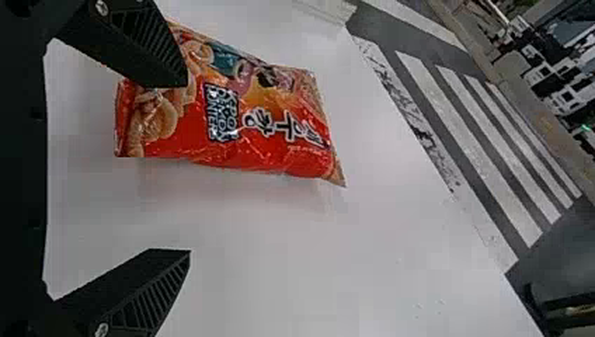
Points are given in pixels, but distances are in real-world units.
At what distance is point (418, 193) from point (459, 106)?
3509 millimetres

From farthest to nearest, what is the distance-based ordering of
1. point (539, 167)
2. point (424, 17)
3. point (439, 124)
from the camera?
1. point (424, 17)
2. point (539, 167)
3. point (439, 124)

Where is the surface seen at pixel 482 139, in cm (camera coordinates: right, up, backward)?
(194.7, 29.8, -328.4)

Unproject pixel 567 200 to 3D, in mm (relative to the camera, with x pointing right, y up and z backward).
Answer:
(3504, -435, -3991)

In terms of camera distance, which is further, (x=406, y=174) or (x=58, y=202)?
(x=406, y=174)

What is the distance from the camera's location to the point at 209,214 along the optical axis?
0.832 feet

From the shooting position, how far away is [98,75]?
10.38 inches

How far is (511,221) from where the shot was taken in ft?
8.399

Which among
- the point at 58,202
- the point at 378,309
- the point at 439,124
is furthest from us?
the point at 439,124

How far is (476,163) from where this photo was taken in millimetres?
2817

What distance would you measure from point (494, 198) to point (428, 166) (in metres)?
2.556

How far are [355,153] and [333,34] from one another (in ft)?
0.980

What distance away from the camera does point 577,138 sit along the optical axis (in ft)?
22.157

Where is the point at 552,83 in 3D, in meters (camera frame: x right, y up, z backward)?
(5.793, 1.941, -7.003)

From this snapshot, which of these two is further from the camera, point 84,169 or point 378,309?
point 378,309

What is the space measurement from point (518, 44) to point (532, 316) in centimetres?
729.5

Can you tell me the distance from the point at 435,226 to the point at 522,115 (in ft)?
20.488

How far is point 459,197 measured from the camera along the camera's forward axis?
7.412 ft

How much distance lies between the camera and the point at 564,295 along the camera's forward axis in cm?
237.6

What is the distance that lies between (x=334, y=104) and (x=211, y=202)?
264 millimetres

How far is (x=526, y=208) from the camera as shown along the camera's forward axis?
294.7cm

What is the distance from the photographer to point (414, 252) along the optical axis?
376 millimetres

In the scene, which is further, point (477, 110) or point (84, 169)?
point (477, 110)
